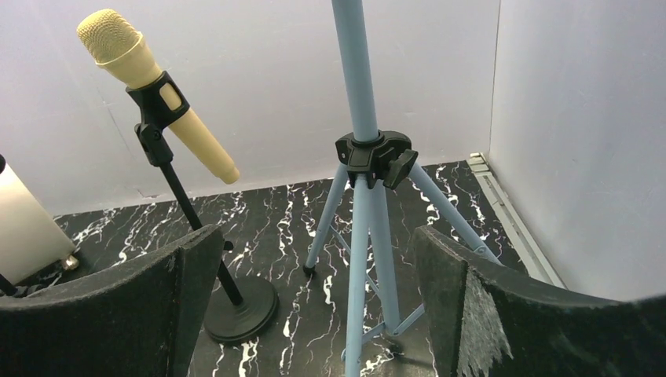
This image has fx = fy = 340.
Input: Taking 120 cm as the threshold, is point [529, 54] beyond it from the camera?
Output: No.
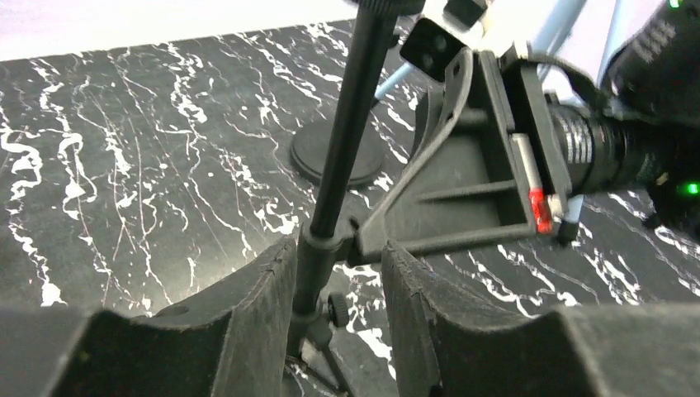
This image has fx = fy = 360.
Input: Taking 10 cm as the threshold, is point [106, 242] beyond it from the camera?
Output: Yes.
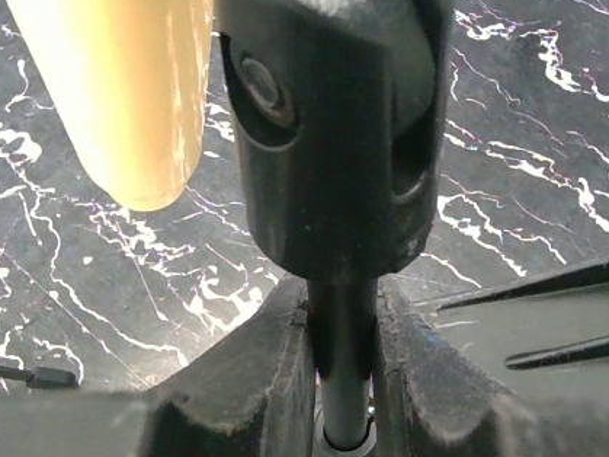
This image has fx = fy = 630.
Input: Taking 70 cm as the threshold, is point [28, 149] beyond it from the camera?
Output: No.
